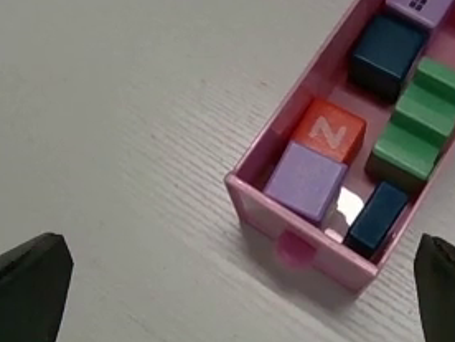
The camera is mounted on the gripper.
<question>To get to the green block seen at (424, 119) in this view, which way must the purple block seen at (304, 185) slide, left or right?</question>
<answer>right</answer>
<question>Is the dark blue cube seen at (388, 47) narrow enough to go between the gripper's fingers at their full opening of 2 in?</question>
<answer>yes</answer>
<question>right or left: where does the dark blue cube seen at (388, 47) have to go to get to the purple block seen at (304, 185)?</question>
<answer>left</answer>
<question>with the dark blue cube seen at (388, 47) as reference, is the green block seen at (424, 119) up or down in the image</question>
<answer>down</answer>
